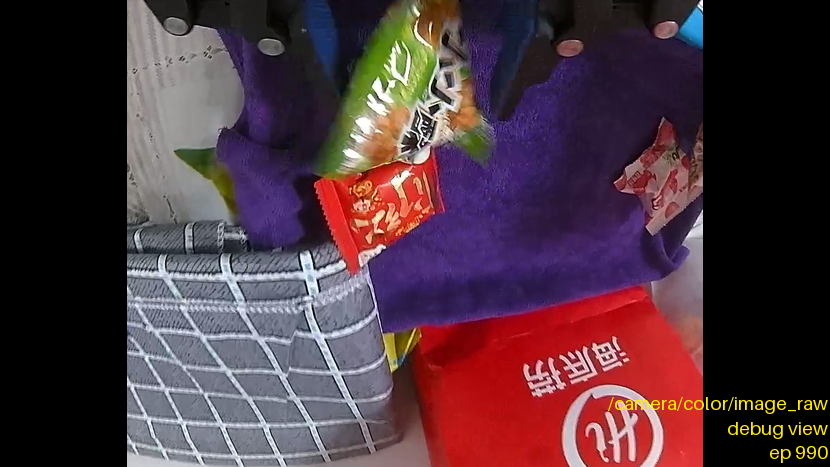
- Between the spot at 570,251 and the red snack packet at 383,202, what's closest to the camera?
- The red snack packet at 383,202, it seems.
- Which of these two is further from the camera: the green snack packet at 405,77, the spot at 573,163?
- I'd go with the spot at 573,163.
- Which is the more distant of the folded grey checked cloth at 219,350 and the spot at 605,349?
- Looks like the spot at 605,349.
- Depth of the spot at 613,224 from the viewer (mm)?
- Looks like 248 millimetres.
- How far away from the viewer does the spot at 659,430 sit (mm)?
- It's roughly 165 millimetres from the lens.
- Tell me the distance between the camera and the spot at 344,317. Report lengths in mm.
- 177 millimetres or so.
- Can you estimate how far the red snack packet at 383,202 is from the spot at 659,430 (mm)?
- That's roughly 249 millimetres.
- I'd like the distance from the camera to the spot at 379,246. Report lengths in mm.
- Somewhere near 169 millimetres.
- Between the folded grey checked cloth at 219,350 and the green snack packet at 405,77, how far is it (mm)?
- I get 199 millimetres.
